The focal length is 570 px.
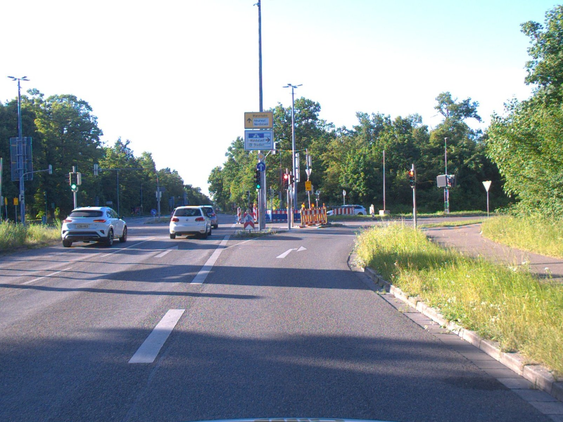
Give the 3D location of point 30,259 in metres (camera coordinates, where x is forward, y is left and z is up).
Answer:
(17.10, 7.63, -1.40)

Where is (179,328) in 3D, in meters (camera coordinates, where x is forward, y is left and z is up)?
(7.24, 1.30, -1.43)

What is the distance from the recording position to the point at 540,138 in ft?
74.4

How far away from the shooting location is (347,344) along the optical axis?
654cm

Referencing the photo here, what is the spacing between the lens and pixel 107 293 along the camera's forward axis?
10267 mm

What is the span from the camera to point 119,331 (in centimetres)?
712

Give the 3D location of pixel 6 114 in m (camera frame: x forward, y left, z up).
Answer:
(77.18, 37.76, 12.58)

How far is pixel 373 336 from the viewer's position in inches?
272

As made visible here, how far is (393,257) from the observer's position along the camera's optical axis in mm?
12879

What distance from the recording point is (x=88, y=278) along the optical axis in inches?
491

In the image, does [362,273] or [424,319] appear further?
[362,273]

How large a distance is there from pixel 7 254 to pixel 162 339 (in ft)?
46.5

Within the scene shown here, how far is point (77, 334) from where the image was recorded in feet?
23.0

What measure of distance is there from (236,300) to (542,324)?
4.89 metres

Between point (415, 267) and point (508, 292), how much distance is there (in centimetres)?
362

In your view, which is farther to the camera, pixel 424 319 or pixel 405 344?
pixel 424 319

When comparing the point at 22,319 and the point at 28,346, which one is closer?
the point at 28,346

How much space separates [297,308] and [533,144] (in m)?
16.4

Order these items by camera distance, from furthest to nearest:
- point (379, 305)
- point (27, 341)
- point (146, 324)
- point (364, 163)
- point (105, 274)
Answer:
point (364, 163) → point (105, 274) → point (379, 305) → point (146, 324) → point (27, 341)

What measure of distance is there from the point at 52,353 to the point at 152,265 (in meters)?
8.99

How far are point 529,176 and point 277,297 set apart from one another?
41.8ft

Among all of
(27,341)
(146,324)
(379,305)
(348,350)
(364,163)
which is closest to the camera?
(348,350)

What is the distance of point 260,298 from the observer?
9.78 m
